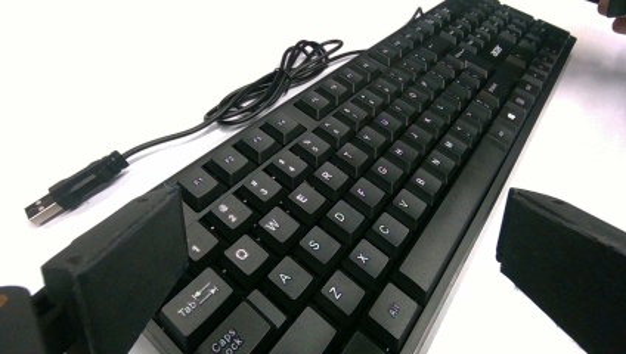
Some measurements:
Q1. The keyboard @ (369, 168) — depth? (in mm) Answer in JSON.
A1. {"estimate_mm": 171}

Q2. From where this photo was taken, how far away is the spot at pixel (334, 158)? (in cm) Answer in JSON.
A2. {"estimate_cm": 16.8}

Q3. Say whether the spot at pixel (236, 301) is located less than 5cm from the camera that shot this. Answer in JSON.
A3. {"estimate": false}

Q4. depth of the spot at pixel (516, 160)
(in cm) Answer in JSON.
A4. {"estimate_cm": 19.4}

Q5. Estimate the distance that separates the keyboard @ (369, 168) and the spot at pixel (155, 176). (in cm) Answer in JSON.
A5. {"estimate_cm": 11.3}

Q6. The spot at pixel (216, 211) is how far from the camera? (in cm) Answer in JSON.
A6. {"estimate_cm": 13.7}

